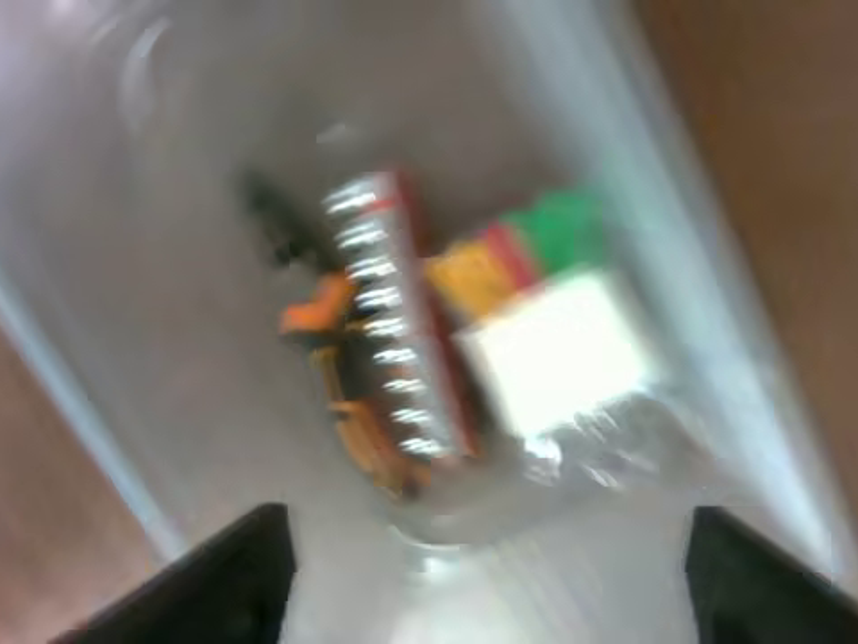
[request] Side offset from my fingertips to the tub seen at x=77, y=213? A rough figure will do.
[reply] left 19 cm
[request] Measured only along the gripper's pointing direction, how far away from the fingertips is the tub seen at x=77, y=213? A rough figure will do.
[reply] 19 cm
